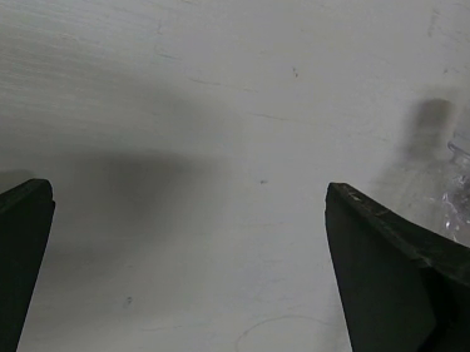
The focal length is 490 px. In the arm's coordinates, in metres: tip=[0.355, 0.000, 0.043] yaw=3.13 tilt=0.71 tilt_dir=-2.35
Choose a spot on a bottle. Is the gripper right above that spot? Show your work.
Bottle: pixel (468, 198)
Going straight down, the gripper lands at: (137, 150)
Error right in the image ≈ 0.158 m
Error up in the image ≈ -0.047 m
Image right, in the arm's axes = (cos(yaw), sin(yaw)) = (cos(3.13), sin(3.13)) = (-1.000, 0.012)
Image up, in the arm's axes = (-sin(yaw), cos(yaw)) = (-0.012, -1.000)
Move = error right * image right + error up * image up = 0.158 * (-1.000, 0.012) + (-0.047) * (-0.012, -1.000) = (-0.157, 0.049) m
Goal = tip + move = (0.355, 0.000) + (-0.157, 0.049) = (0.198, 0.049) m
Length of the move = sqrt((-0.157)^2 + 0.049^2) = 0.164 m
Lined up (within 0.02 m)? 0.164 >= 0.02, so no
